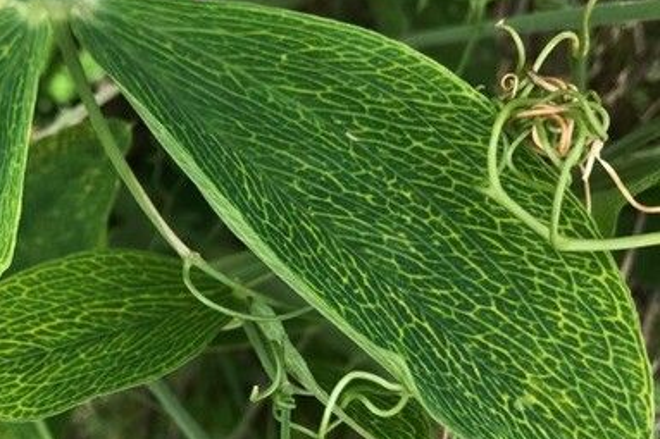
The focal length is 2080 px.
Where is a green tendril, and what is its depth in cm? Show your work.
Pixel: (361, 396)
Edge pixels: (319, 424), (398, 384)
Span in the image = sqrt((398 - 319)**2 + (424 - 384)**2) = 89 px
True span ~ 1.1 cm
Depth = focal length * true span / span in the image = 2080 * 1.1 / 89 = 25.7 cm
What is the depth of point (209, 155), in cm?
23.5
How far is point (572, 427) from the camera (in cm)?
22.8
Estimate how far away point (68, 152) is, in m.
0.301
